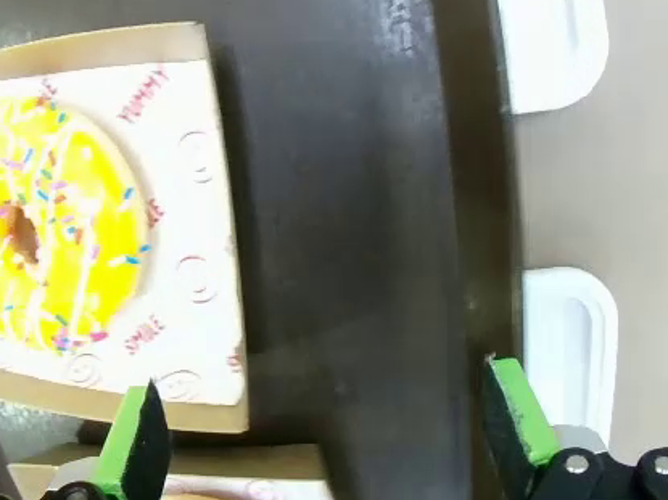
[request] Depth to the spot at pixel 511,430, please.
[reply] 116 millimeters
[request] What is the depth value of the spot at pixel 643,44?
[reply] 337 millimeters
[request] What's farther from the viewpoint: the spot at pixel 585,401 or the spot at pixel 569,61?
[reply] The spot at pixel 585,401
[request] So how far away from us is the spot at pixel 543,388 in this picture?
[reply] 416 millimeters
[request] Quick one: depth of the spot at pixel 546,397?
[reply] 418 millimeters
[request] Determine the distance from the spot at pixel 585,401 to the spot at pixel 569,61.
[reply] 244 millimeters
